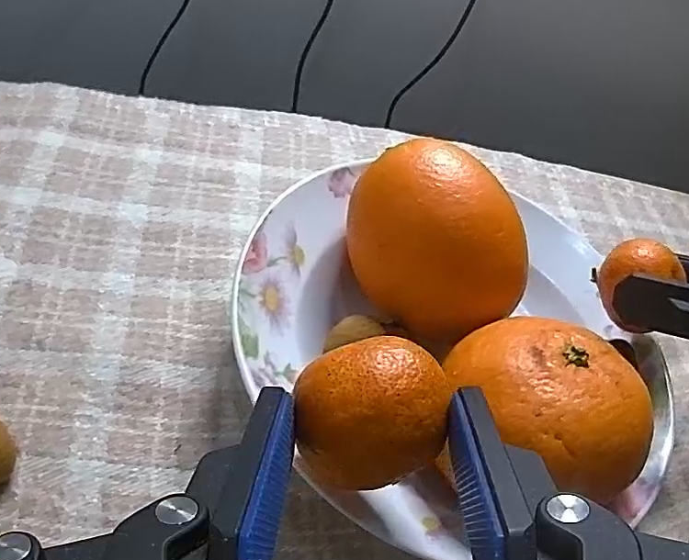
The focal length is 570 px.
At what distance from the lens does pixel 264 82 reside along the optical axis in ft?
1.417

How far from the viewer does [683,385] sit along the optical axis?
0.842 feet

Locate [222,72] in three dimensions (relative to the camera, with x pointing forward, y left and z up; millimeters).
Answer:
(420, 98, 164)

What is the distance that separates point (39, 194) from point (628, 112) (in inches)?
20.15

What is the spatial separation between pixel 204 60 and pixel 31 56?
149 millimetres

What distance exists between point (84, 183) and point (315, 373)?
0.540 feet

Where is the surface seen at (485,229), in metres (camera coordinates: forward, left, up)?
(0.183, -0.047, 0.016)

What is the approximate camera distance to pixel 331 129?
314 mm

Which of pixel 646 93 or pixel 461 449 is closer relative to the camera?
pixel 461 449

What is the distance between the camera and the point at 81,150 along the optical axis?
0.788ft

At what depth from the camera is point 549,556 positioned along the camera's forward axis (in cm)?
7.4

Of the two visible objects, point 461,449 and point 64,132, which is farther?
point 64,132

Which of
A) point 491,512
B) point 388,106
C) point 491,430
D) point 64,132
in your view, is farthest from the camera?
point 388,106

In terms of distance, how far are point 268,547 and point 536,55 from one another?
458 mm

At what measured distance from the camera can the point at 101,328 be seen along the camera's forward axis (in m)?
0.189

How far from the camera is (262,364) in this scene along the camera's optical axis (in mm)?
166

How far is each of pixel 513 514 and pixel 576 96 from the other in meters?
0.482

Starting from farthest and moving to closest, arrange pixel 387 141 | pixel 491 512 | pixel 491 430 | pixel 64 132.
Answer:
pixel 387 141 > pixel 64 132 > pixel 491 430 > pixel 491 512

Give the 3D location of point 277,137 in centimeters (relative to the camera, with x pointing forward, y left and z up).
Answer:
(29.1, 3.6, 7.5)

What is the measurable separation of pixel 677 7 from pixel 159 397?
51.1 cm

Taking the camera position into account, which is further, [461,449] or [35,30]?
[35,30]

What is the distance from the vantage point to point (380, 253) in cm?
19.1

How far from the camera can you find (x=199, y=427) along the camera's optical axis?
0.583 ft
